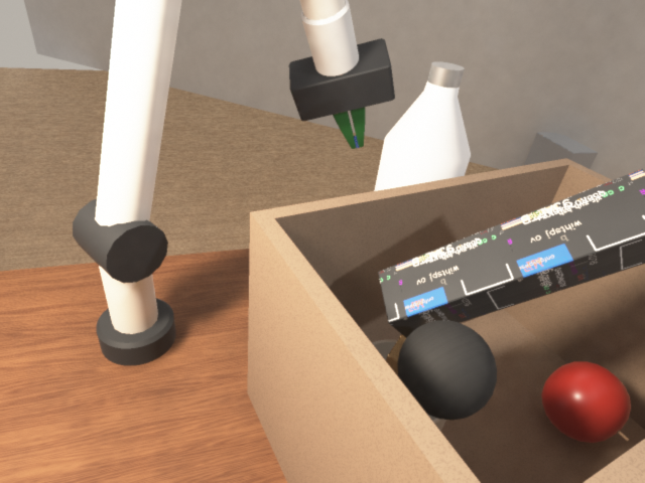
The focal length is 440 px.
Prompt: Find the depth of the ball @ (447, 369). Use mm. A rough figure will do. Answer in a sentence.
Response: The ball @ (447, 369) is at a depth of 275 millimeters.

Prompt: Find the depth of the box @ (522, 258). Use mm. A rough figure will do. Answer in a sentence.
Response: The box @ (522, 258) is at a depth of 303 millimeters.

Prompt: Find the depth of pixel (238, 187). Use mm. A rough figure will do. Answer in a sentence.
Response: Pixel (238, 187) is at a depth of 2605 millimeters.

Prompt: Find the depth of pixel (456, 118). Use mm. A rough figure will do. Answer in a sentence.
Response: Pixel (456, 118) is at a depth of 413 millimeters.

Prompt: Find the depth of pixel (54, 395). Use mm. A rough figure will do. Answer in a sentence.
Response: Pixel (54, 395) is at a depth of 429 millimeters.

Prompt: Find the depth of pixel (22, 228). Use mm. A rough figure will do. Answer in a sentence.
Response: Pixel (22, 228) is at a depth of 2055 millimeters.

